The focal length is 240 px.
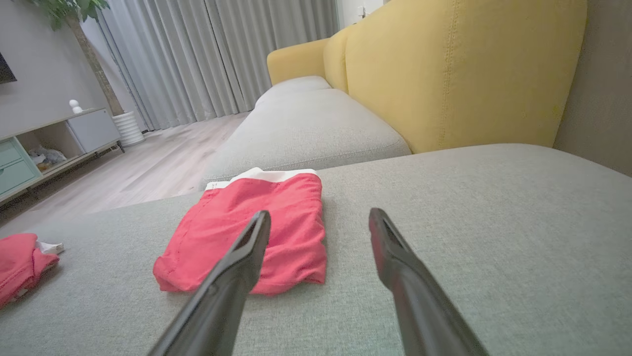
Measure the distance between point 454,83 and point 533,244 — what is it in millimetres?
393

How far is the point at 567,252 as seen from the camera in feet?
0.62

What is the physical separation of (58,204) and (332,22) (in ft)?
11.15

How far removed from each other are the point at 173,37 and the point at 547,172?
399.8cm

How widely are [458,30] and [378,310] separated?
0.52 metres

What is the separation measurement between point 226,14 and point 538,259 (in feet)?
12.63

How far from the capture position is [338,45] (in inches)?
58.85

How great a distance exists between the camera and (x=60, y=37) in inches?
92.15

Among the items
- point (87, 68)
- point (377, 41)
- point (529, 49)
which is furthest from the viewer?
point (87, 68)

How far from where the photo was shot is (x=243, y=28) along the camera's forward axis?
3052mm

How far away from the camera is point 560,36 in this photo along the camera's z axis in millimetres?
426

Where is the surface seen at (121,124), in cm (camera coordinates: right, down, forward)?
(-222.4, -84.5, 271.9)

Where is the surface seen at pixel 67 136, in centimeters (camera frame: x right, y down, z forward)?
(-220.0, -54.7, 206.3)

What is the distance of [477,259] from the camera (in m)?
0.20

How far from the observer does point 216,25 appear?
301.2 cm

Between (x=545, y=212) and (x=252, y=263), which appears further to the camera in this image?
(x=545, y=212)

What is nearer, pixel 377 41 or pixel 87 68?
pixel 377 41

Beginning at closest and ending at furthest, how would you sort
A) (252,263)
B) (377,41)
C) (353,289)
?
(252,263) → (353,289) → (377,41)

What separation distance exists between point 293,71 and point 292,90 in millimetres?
1139

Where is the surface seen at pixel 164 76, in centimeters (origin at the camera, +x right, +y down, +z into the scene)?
(-205.5, -164.2, 323.4)

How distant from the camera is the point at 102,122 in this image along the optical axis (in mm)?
2363

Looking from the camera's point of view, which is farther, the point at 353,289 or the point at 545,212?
the point at 545,212

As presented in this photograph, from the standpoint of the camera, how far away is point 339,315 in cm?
17.8
